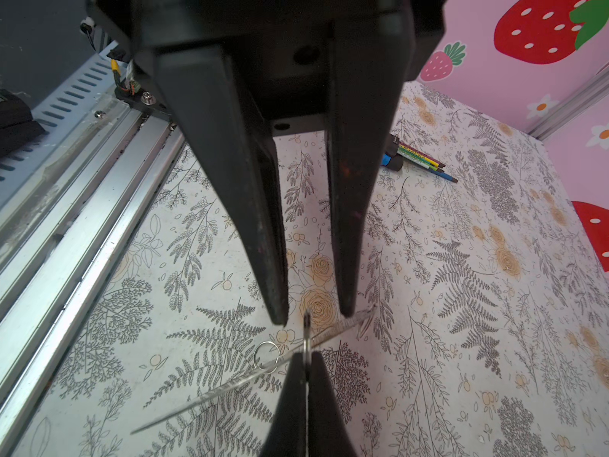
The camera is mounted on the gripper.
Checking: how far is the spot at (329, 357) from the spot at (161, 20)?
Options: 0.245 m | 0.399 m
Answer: 0.245 m
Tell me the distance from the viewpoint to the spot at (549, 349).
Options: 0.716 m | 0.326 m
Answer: 0.326 m
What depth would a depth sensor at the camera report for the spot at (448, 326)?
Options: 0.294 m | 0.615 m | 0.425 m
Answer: 0.294 m
